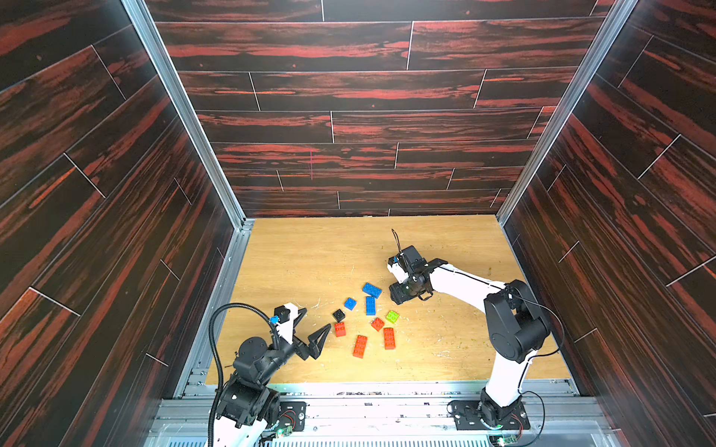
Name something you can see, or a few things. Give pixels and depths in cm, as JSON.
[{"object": "green square brick", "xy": [392, 316], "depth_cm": 92.4}, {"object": "black square brick", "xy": [338, 314], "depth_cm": 92.4}, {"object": "aluminium front base rails", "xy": [339, 414], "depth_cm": 76.2}, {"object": "red long brick", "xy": [358, 351], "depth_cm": 85.0}, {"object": "red tall square brick", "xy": [341, 328], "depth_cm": 87.9}]
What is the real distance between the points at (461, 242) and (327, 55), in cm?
82.6
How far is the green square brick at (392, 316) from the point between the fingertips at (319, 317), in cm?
29.1
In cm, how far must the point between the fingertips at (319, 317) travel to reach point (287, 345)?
11.5
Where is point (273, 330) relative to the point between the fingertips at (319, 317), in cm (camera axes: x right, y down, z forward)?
-9.1, 0.1, -10.9
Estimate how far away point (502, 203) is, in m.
1.202
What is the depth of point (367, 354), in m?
0.861
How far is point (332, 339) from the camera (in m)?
0.894
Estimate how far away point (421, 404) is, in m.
0.782
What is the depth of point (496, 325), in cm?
50.5
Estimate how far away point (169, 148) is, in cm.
81.6
